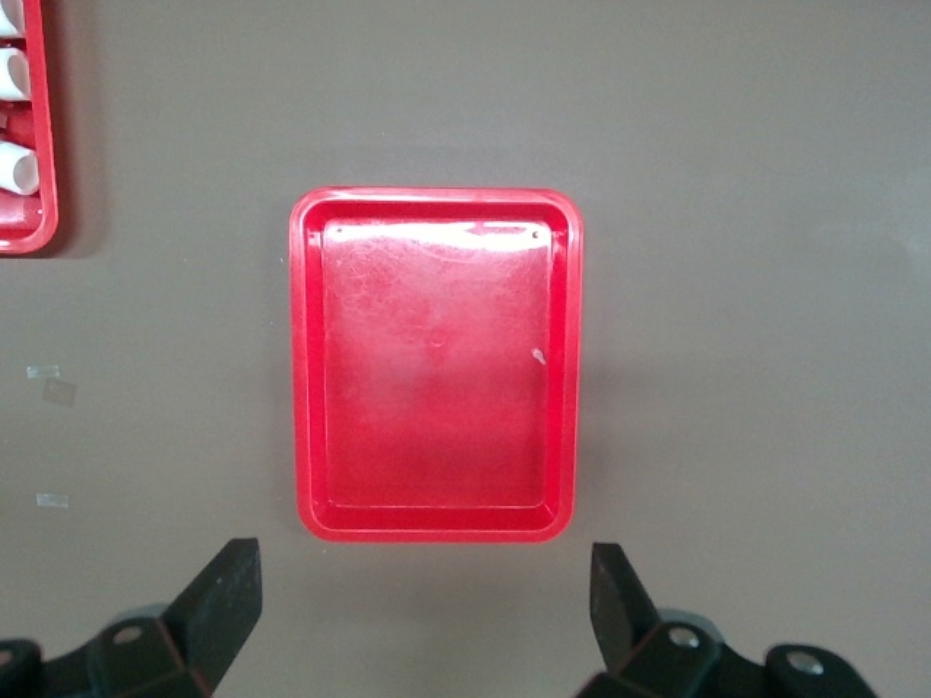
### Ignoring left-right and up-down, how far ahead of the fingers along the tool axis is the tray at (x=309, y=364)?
0.365 m.

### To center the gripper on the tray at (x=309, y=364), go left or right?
Left.

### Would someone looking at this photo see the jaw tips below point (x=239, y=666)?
No.

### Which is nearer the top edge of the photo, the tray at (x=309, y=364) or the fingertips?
The tray at (x=309, y=364).

